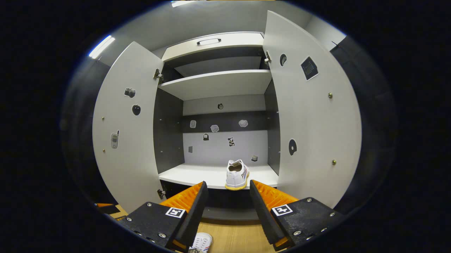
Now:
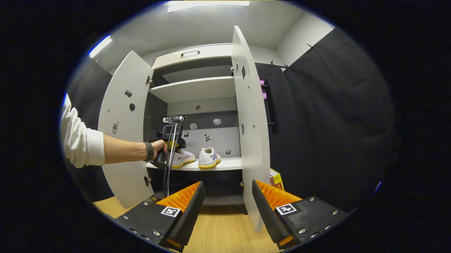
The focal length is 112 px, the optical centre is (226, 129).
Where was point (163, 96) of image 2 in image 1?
[177, 93]
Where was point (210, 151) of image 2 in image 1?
[239, 166]
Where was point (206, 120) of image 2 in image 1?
[230, 121]
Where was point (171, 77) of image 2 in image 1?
[186, 70]
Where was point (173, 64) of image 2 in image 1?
[188, 54]
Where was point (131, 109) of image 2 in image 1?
[136, 113]
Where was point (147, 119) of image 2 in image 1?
[158, 122]
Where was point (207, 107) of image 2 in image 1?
[231, 105]
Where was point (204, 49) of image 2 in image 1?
[227, 37]
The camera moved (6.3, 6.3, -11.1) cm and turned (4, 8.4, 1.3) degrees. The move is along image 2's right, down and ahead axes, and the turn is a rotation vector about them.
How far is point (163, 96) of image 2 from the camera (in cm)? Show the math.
Match in image 1: (177, 93)
Lens distortion: too large to triangulate
Estimated depth ≈ 61.5 cm
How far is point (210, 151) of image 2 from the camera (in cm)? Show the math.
Match in image 1: (239, 166)
Lens distortion: too large to triangulate
Estimated depth ≈ 49.6 cm
